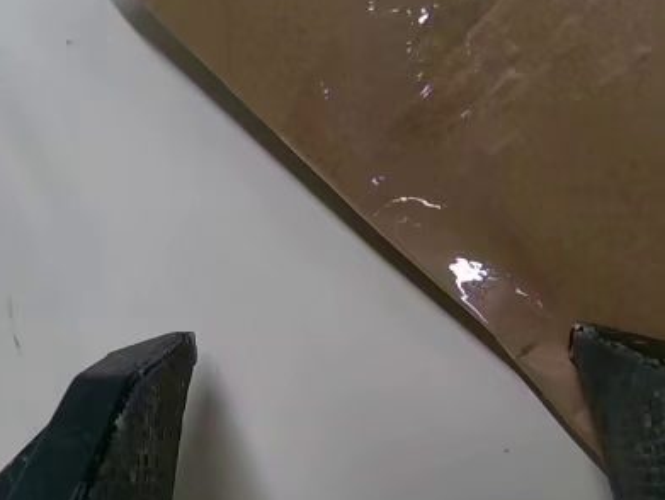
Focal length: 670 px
- the depth at the spot at pixel (303, 82)? Report lengths in cm.
- About 11.8 centimetres
- Find the real distance, not the image one, between the spot at pixel (444, 206) and the spot at pixel (298, 12). Report lengths in cm.
- About 4.2 centimetres
- Camera-to-spot at pixel (453, 286) range? Report lengths in cm.
- About 10.7 centimetres
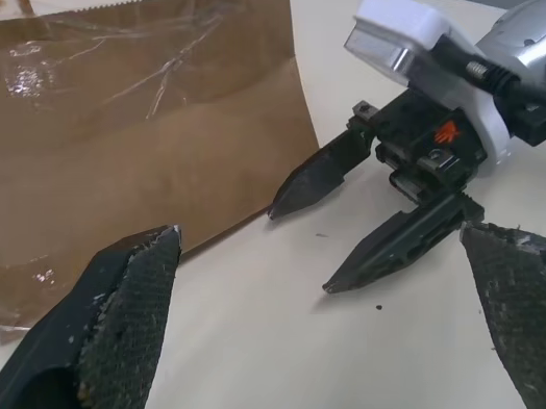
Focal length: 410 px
- the depth at the spot at pixel (202, 230)? Report lengths in cm.
- About 22.9 centimetres
- Find the real distance, not the image one, between the spot at pixel (202, 230) and the spot at pixel (32, 249). Report lengths in cm.
- About 8.1 centimetres
- Camera-to-spot at pixel (32, 249) range? Report lengths in cm.
- About 18.2 centimetres
